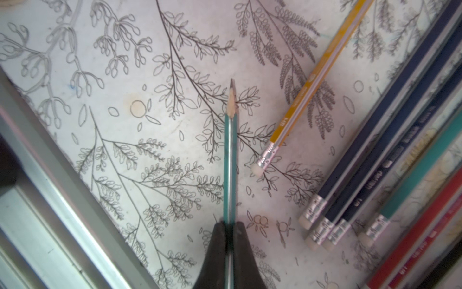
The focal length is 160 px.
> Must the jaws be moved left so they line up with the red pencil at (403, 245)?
No.
